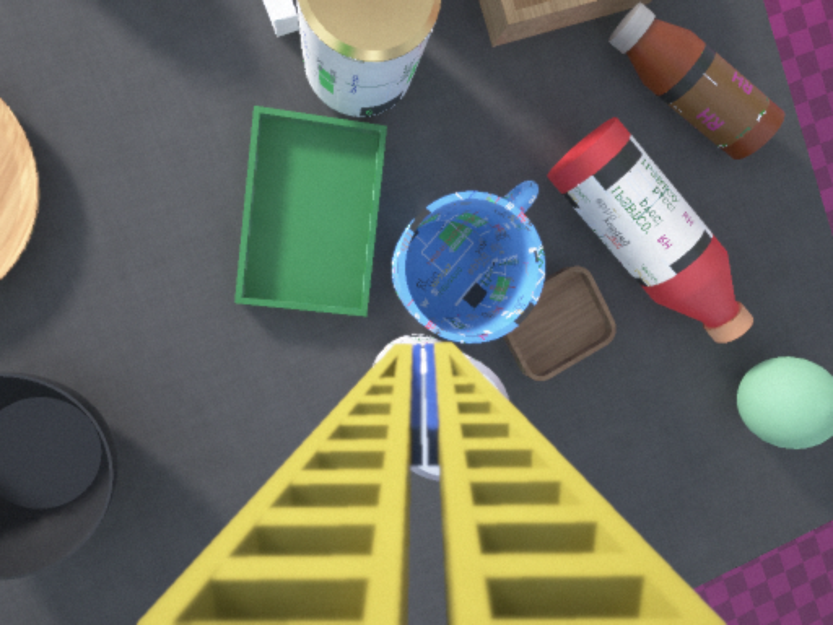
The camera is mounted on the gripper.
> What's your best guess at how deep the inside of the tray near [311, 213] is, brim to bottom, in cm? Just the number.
1.2
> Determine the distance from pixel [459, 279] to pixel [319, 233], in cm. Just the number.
10.3
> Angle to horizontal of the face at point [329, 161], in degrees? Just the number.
0
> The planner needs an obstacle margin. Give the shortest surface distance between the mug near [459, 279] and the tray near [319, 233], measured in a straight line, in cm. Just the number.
1.4
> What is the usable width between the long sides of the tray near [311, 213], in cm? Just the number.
7.9
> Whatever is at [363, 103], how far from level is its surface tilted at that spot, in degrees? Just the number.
90
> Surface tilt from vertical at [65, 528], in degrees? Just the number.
31
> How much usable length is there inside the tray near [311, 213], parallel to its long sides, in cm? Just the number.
12.0
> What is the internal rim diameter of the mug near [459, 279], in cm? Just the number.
7.9
